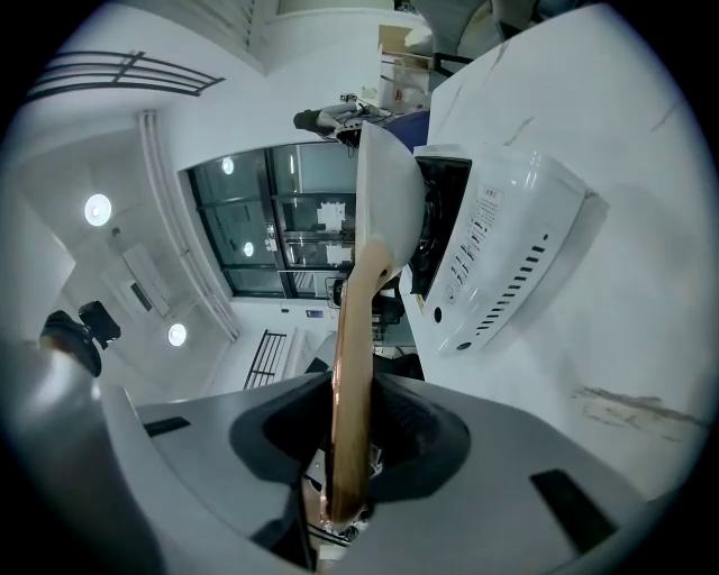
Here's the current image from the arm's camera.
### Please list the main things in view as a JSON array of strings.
["gripper", "utensil with a wooden handle", "white portable stove", "white tabletop", "ceiling lights", "dark-framed glass panels", "black metal railing"]

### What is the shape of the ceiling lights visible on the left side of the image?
Round.

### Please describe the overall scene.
A wide-angle, sideways view shows a grey gripper holding a utensil with a wooden handle and a pale, rounded head. Beside it, a white portable stove with a black top section rests on a white surface with brownish veins. The background is a bright white room with ceiling lights and dark-framed glass panels.

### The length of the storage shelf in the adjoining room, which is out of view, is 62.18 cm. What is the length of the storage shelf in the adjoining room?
The storage shelf in the adjoining room is 62.18 cm long.

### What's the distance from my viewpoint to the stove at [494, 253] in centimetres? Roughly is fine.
The stove at [494, 253] sits 13 centimeters from the camera.

